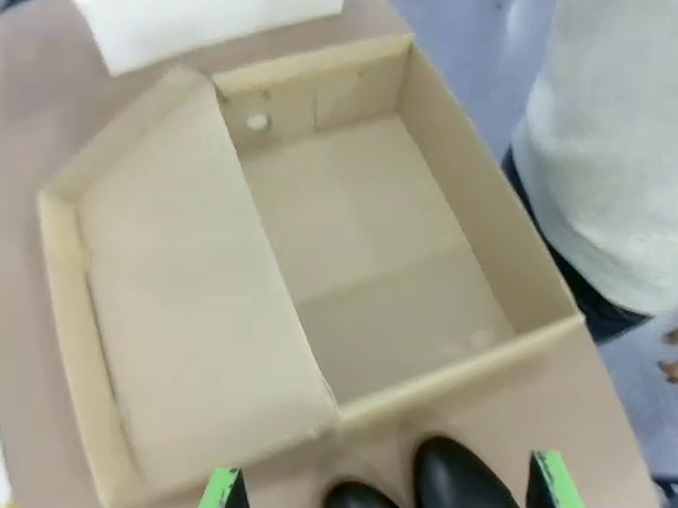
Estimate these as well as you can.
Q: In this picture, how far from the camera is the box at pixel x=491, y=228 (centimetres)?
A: 48.9 cm
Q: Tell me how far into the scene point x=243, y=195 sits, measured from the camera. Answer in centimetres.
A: 40.8 cm
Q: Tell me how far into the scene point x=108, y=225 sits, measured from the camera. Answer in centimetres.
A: 49.0 cm
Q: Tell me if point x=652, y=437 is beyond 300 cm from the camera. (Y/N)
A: N
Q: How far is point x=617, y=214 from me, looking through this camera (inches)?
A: 20.9 in
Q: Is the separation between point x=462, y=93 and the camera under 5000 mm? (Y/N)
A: Y
